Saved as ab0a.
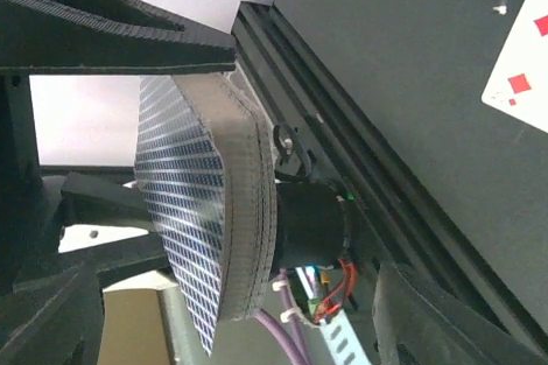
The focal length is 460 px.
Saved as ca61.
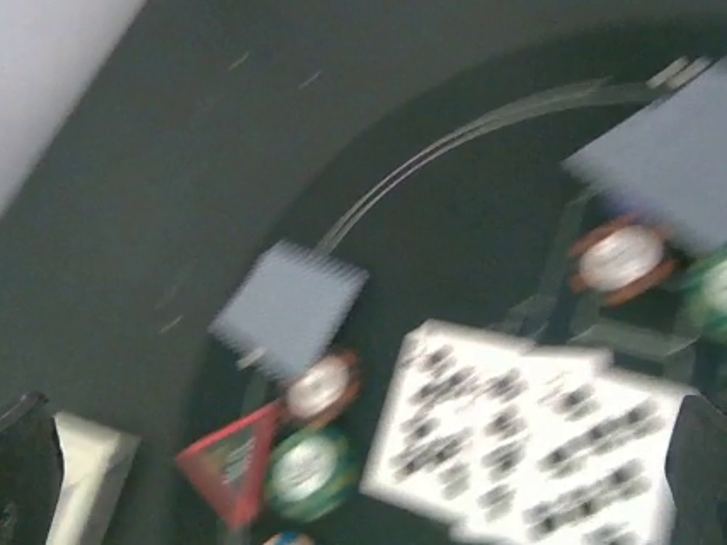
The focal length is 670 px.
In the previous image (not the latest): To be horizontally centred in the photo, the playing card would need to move left.
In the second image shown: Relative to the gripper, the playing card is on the right.
